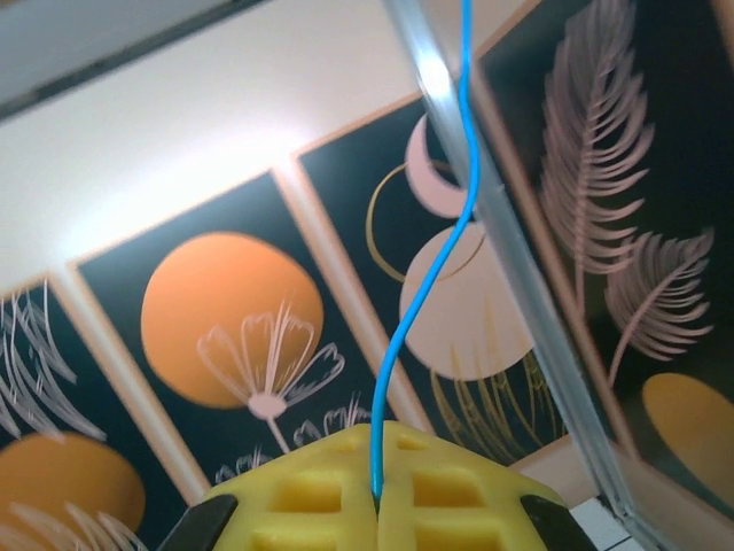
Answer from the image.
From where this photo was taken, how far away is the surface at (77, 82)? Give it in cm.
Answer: 60.2 cm
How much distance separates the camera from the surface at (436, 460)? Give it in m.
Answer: 0.073 m
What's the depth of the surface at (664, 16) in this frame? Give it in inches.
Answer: 12.0 in
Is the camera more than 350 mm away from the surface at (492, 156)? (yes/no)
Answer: yes
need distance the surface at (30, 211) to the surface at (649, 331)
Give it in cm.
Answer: 79.7 cm
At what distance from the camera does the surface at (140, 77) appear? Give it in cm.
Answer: 61.1 cm
